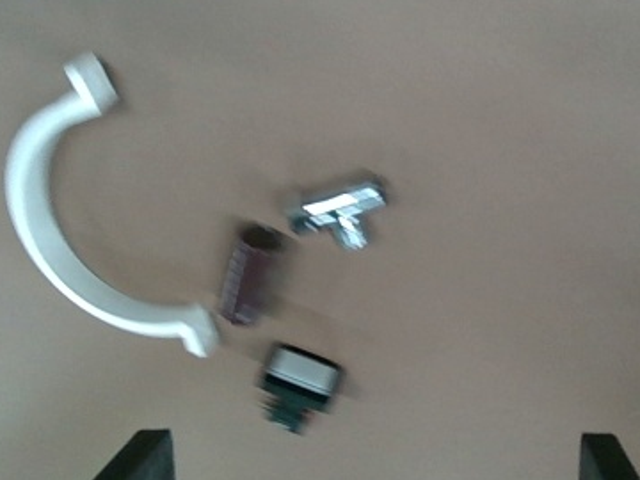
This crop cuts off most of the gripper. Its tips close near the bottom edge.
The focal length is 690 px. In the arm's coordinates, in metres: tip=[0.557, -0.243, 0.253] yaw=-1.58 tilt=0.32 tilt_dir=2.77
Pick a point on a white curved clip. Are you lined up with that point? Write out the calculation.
White curved clip: pixel (32, 148)
Where the gripper would land: (452, 149)
Error right in the image: about -0.254 m
Error up in the image: about 0.002 m
Image right, in the arm's axes = (cos(yaw), sin(yaw)) = (cos(-1.58), sin(-1.58)) = (-0.009, -1.000)
Image up, in the arm's axes = (-sin(yaw), cos(yaw)) = (1.000, -0.009)
Move = error right * image right + error up * image up = -0.254 * (-0.009, -1.000) + 0.002 * (1.000, -0.009) = (0.004, 0.254) m
New position = tip + move = (0.557, -0.243) + (0.004, 0.254) = (0.561, 0.011) m
Distance to move = sqrt(0.004^2 + 0.254^2) = 0.254 m
Lined up (within 0.02 m)? 0.254 >= 0.02, so no
